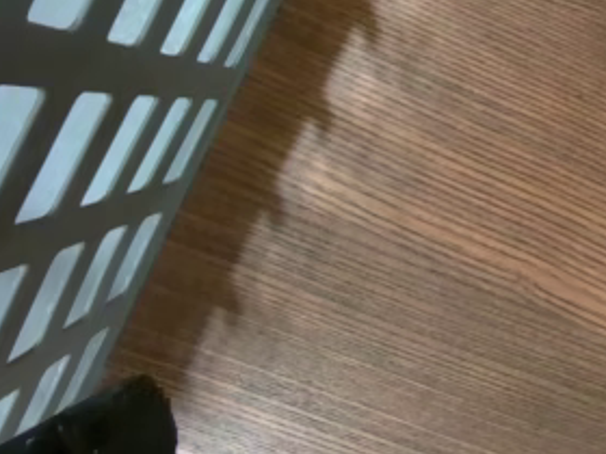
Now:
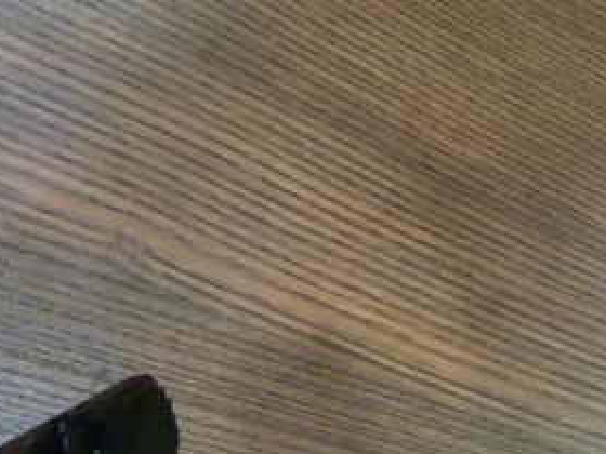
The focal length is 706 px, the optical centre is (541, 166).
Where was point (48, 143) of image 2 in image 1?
[479, 218]
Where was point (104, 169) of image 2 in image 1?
[510, 233]
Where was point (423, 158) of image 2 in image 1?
out of view
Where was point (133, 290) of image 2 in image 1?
[527, 309]
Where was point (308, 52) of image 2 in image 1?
out of view
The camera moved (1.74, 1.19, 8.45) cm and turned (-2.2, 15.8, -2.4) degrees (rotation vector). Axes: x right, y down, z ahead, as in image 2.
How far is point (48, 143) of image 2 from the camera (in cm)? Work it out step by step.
In image 1: (479, 218)
Lens distortion: too large to triangulate
Depth by eye ~ 15.2 cm
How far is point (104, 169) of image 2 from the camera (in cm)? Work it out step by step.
In image 1: (510, 233)
Lens distortion: small
Without the rotation = (510, 233) rotated by (2.2, -15.8, 2.4) degrees = (305, 203)
Parallax in x = 305 - 104 = 201 px
Pixels from centre = 305 - 541 = -236 px
Depth = (focal length * move right - pixels from centre * move ahead) / parallax = (706 * 1.74 - (-236) * 8.45) / 201 = (1228.44 - (-1994.2)) / 201 = 3222.64 / 201 = 16.0 cm
